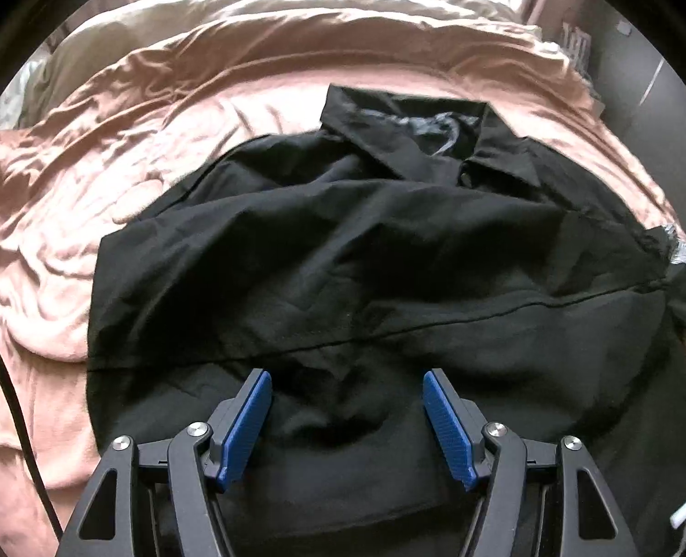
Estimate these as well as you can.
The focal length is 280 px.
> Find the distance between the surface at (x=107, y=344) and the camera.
97 millimetres.
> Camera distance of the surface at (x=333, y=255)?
125 millimetres.
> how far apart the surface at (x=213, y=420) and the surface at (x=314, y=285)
69 millimetres.
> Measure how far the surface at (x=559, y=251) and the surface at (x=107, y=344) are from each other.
270 millimetres.
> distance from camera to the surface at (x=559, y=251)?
151 millimetres.
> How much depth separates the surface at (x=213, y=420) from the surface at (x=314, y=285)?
47 millimetres.
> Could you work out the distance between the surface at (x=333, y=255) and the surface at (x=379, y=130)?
115 millimetres.
